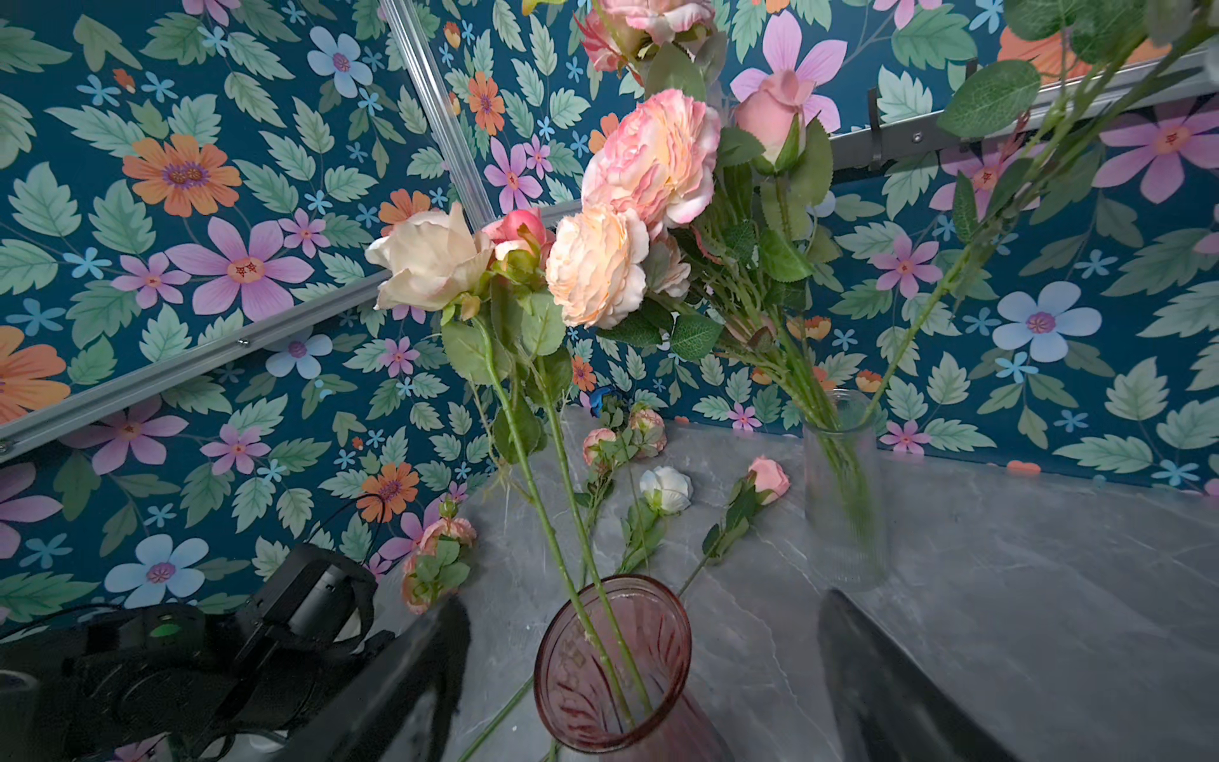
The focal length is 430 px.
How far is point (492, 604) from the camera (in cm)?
59.1
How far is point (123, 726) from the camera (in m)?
0.266
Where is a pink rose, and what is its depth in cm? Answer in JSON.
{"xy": [654, 165], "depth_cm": 23.3}
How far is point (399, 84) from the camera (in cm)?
73.9
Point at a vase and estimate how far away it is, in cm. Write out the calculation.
Position in the image: (581, 715)
Edge pixels: (539, 712), (690, 662)
Size in the image = sqrt((690 - 539)^2 + (712 - 662)^2) = 159 px
True size: about 9.0 cm
Distance = focal length * true size / size in the image = 430 * 9.0 / 159 = 24.3 cm
